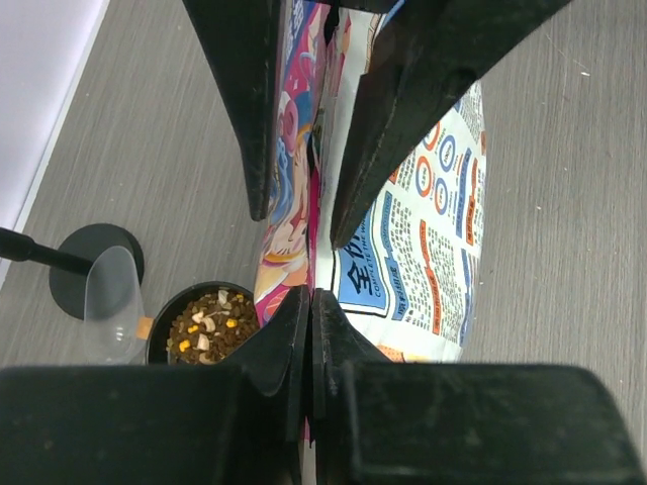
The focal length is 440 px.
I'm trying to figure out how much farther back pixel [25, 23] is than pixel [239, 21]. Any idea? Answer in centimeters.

Depth difference is 41.4 cm.

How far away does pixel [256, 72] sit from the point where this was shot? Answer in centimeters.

Close to 10.6 cm.

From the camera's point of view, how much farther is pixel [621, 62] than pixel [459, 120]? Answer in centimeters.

Pixel [621, 62] sits 16.3 cm further back.

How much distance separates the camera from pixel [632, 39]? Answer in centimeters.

Around 46.4 cm.

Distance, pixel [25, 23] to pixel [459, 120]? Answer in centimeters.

Somewhere around 52.5 cm.

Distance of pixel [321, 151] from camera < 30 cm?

Yes

